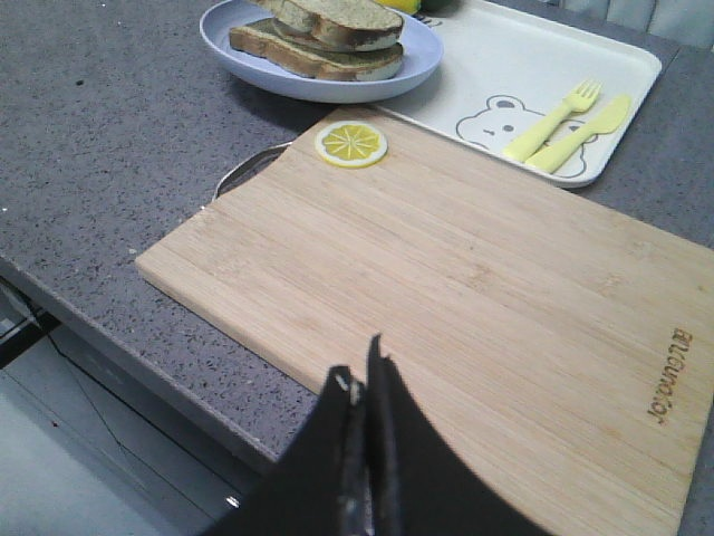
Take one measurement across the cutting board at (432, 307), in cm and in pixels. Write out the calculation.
Real size ≈ 32.8 cm
Endpoints: (202, 210), (705, 422)
Size in pixels = √((705 - 202)² + (422 - 210)²) = 546 px
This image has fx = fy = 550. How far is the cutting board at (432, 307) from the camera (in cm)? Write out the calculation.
Depth = focal length × real size / size in pixels = 550 × 32.8 / 546 = 33.0 cm
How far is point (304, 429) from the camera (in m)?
0.086
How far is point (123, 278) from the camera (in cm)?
36.2
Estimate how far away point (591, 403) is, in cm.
29.7
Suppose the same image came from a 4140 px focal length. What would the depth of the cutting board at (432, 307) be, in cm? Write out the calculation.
Depth = focal length × real size / size in pixels = 4140 × 32.8 / 546 = 248.7 cm
